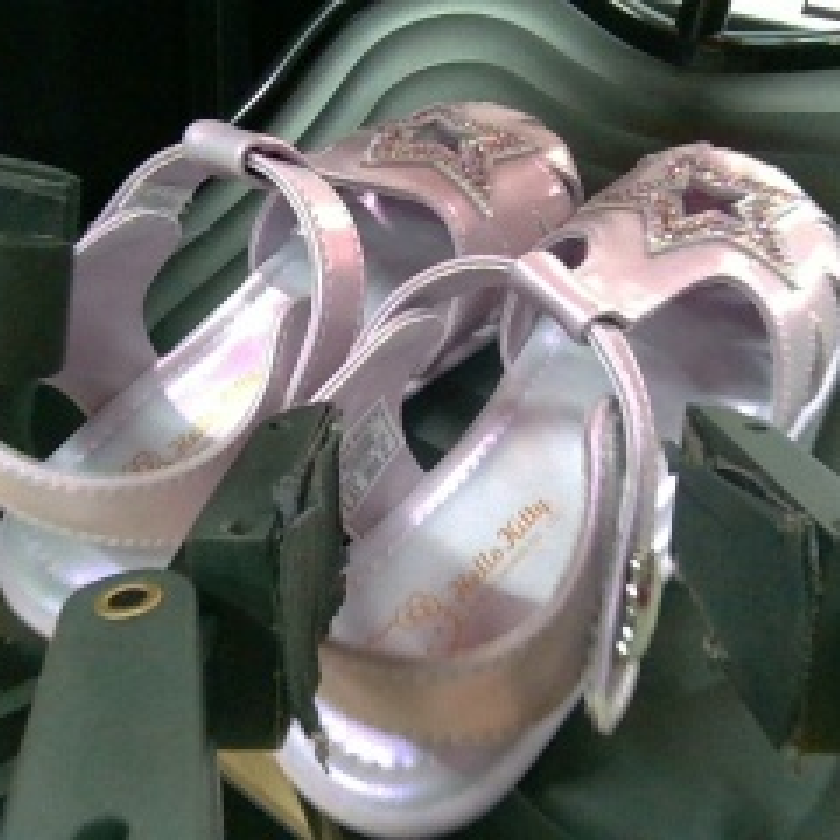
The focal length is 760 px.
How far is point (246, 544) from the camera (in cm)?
7.0
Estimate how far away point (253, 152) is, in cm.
16.0
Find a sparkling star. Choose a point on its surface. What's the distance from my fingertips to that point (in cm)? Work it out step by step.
Where the fingertips would meet: pixel (503, 463), depth ≈ 11.2 cm
Sparkling star: pixel (698, 201), depth ≈ 17.2 cm
Ahead = object depth - fingertip depth = 17.2 - 11.2 = 6.0 cm
Right of the fingertips ≈ 4.9 cm
Down from the fingertips ≈ -5.6 cm
Total distance = √(ahead² + right² + down²) = √(6.0² + 4.9² + (-5.6)²) = 9.6 cm
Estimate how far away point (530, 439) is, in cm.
15.9
